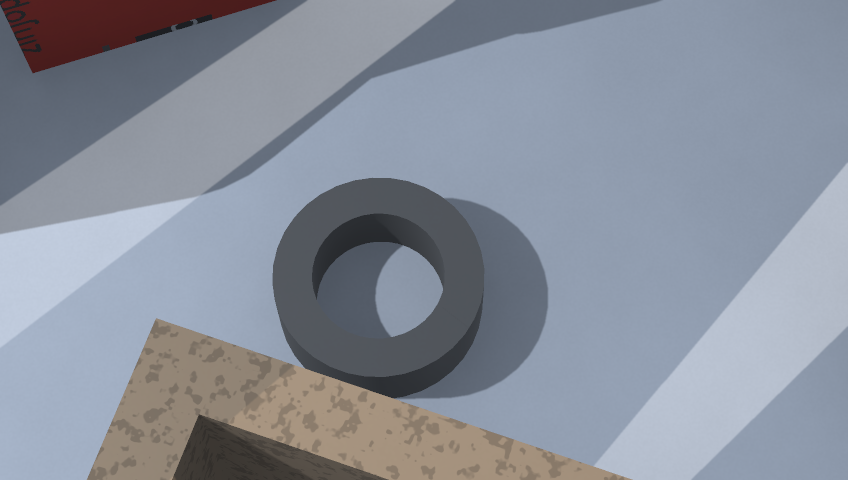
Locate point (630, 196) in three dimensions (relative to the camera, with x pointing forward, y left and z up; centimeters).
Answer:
(44.9, -5.3, 1.1)

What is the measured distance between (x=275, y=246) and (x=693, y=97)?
11.6 cm

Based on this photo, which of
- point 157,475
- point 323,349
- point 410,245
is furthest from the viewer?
point 410,245

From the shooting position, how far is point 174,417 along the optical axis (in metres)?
0.30

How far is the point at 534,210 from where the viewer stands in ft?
1.47

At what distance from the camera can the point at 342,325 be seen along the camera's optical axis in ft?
1.43

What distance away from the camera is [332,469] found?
0.31m

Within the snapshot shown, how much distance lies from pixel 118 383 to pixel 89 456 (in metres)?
0.02

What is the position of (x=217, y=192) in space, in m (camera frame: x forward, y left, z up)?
(0.450, 0.053, 0.012)

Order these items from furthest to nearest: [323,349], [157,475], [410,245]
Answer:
[410,245], [323,349], [157,475]

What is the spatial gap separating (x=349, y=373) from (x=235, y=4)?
11.2 cm

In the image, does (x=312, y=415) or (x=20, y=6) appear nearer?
(x=312, y=415)

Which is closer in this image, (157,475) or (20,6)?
(157,475)

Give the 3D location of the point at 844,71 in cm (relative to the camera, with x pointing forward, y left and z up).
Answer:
(46.2, -11.1, 4.4)

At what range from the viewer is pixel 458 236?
42.5 cm

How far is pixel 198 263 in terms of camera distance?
0.44 m

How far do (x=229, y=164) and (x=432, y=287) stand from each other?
0.06 meters

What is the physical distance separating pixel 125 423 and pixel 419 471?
0.05m

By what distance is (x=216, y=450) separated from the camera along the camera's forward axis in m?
0.33

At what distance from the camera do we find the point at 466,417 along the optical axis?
0.43 m

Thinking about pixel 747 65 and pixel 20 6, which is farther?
pixel 747 65

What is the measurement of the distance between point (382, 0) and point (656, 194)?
91mm

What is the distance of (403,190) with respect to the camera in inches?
16.90
